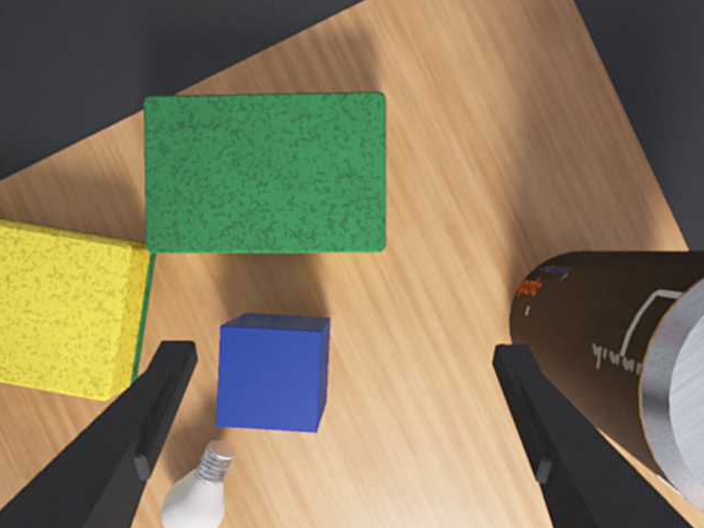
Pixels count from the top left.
Which is the more faraway one, the block seen at [273, 372] or the can seen at [628, 351]?
Answer: the block
Report the depth value at point [108, 321]. [millimeters]
Answer: 213 mm
whats closer to the camera point [239, 355] or point [507, 221]
Answer: point [239, 355]
